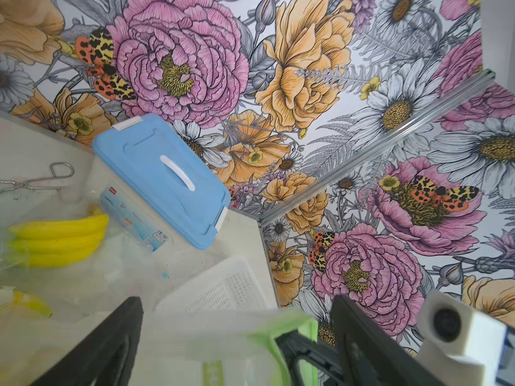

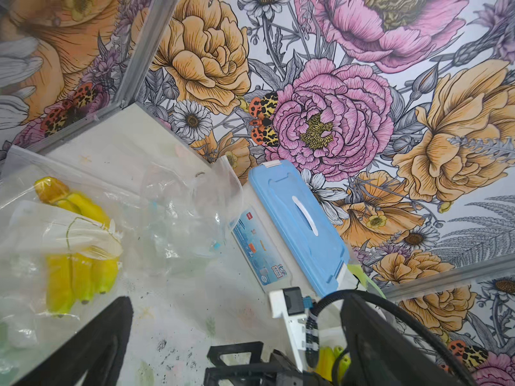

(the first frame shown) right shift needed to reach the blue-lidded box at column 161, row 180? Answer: No.
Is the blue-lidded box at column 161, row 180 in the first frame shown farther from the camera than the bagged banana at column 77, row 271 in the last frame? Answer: Yes.
